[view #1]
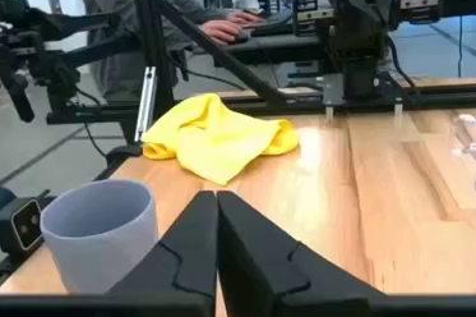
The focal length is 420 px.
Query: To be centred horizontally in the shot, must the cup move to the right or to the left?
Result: Right
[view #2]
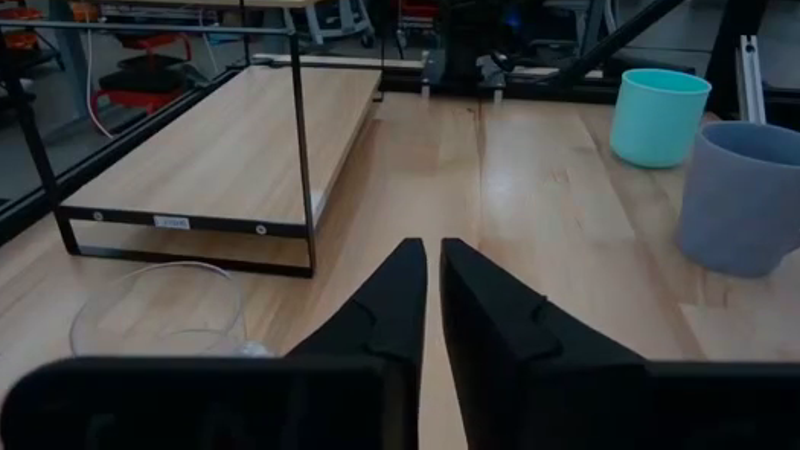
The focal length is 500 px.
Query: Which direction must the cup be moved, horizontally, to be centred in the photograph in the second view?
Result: Left
